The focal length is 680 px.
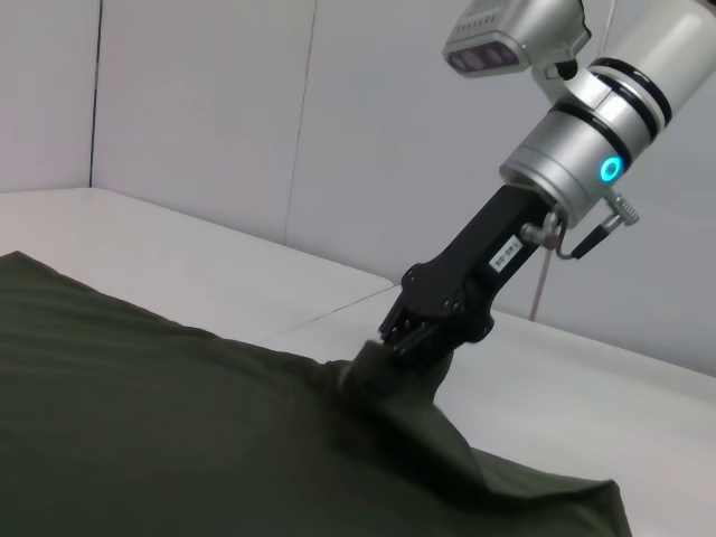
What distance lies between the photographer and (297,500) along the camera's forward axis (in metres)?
0.42

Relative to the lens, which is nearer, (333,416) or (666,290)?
(333,416)

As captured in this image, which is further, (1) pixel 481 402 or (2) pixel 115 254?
(2) pixel 115 254

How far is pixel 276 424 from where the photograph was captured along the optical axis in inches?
19.64

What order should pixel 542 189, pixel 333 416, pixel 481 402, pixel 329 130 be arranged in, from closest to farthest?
pixel 542 189 → pixel 333 416 → pixel 481 402 → pixel 329 130

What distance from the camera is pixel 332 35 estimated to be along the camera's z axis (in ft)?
3.08

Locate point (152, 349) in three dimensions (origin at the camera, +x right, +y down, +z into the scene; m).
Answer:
(-0.170, 0.066, 0.591)

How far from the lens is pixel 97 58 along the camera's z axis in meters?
1.12

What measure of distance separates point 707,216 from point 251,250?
576mm

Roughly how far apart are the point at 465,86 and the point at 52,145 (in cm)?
65.7

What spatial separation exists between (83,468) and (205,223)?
2.235 ft

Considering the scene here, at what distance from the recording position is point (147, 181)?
1.13 metres

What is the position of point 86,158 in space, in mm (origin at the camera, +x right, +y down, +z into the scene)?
(-442, -193, 1152)

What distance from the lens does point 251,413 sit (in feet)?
1.67

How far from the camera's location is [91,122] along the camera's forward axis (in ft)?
3.74

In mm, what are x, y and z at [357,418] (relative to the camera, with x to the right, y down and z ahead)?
(5, 112, 522)

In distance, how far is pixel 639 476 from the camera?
1.728ft

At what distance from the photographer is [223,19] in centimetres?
101.2

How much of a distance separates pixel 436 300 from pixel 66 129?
0.85 metres

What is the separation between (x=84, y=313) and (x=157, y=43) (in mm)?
587

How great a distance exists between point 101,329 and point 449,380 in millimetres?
321

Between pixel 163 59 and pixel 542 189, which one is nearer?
pixel 542 189

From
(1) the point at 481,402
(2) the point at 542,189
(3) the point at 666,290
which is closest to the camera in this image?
(2) the point at 542,189
